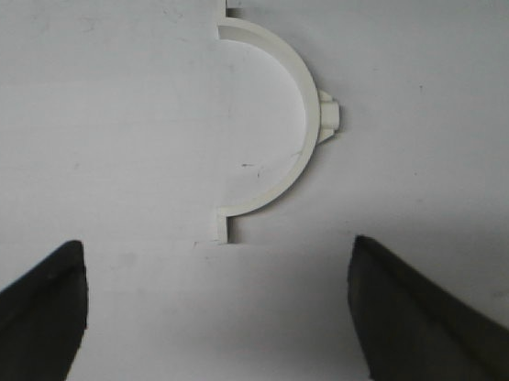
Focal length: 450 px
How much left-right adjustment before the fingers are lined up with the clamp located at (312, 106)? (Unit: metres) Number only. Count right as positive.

0.05

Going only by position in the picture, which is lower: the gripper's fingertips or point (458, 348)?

point (458, 348)

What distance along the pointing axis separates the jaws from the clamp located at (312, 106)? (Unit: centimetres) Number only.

17

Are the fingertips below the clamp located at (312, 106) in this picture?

yes

